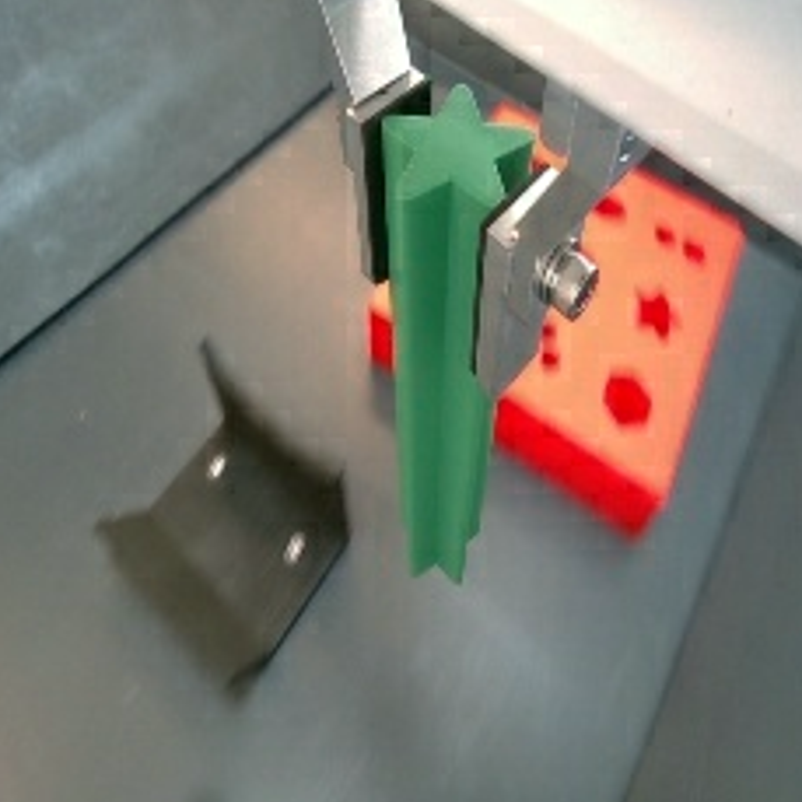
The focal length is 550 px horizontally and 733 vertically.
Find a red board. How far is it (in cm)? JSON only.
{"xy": [607, 404], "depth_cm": 39.7}
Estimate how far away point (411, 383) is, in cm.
15.5
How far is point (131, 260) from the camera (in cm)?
48.0
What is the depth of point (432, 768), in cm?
32.1
